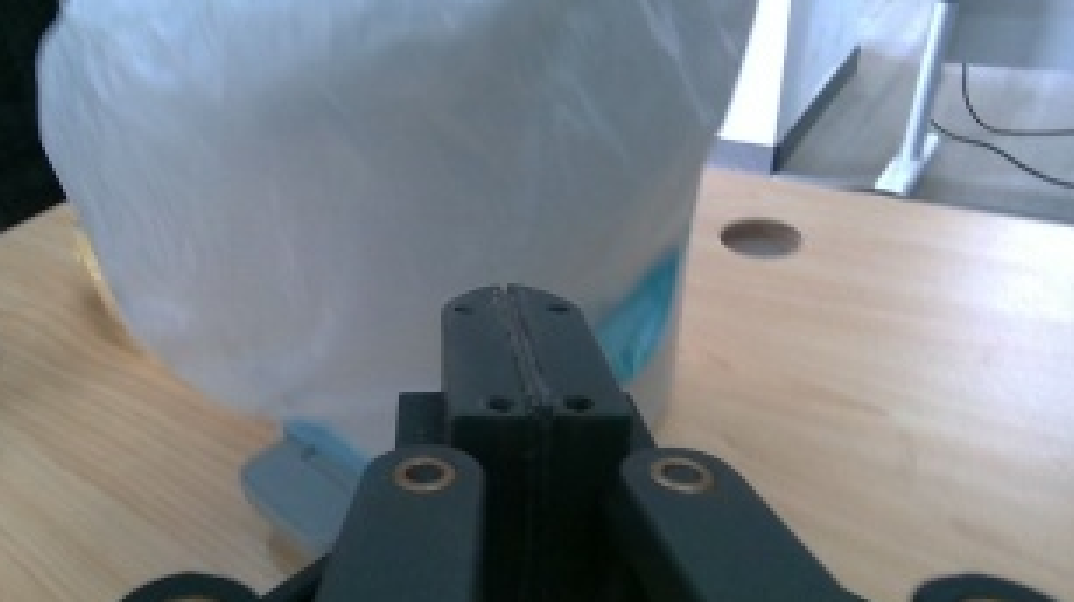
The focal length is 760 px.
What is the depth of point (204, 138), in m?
0.18
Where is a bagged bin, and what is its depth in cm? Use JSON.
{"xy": [386, 89], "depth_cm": 17.1}
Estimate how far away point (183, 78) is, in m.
0.17
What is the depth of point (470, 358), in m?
0.09
